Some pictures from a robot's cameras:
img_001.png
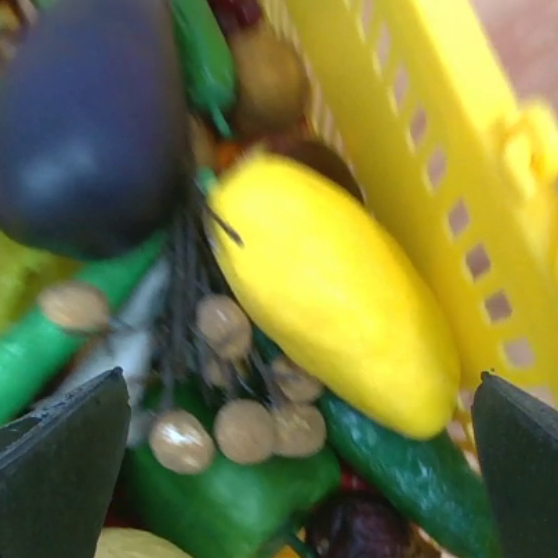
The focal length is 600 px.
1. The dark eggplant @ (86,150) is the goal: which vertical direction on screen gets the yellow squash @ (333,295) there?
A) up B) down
A) up
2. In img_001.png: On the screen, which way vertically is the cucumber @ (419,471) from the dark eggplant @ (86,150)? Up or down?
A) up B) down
B) down
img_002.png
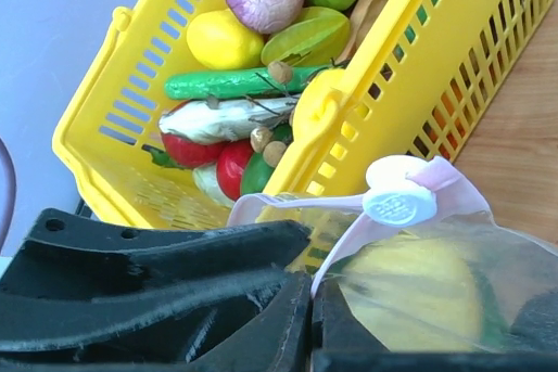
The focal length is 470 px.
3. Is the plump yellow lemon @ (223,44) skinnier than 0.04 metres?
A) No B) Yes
A) No
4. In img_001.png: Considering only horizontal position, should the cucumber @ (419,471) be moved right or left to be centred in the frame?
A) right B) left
B) left
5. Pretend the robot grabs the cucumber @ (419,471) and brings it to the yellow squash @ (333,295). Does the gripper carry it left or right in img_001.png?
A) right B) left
B) left
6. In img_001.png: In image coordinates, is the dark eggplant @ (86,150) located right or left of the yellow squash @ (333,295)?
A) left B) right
A) left
